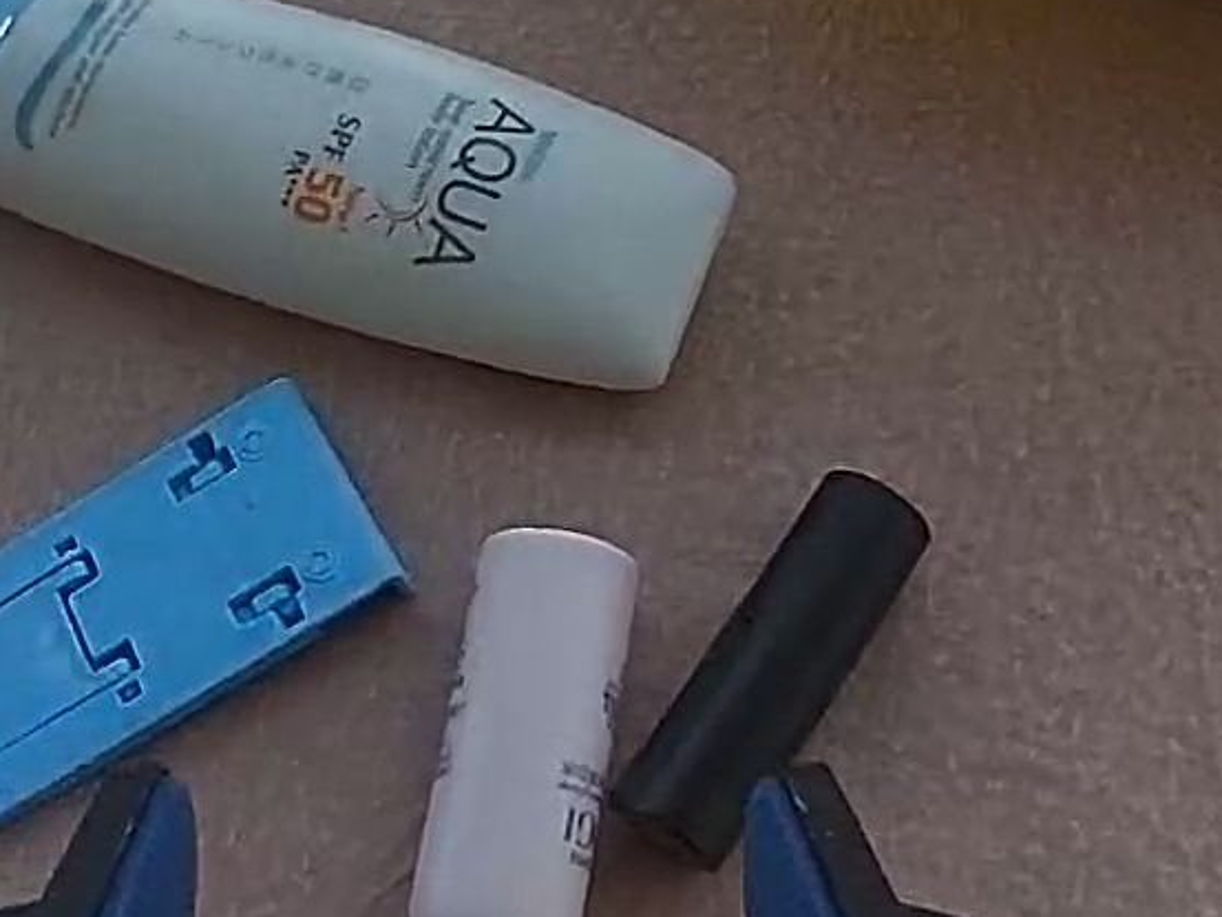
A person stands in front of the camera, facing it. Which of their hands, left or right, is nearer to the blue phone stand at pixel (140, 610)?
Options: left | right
right
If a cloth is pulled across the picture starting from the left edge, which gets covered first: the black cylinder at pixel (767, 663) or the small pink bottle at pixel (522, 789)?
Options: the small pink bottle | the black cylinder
the small pink bottle
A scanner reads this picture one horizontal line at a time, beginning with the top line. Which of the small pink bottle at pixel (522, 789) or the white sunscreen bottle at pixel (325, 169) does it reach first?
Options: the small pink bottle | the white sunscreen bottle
the white sunscreen bottle
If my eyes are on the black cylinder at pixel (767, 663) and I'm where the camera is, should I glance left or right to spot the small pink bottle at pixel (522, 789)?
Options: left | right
left
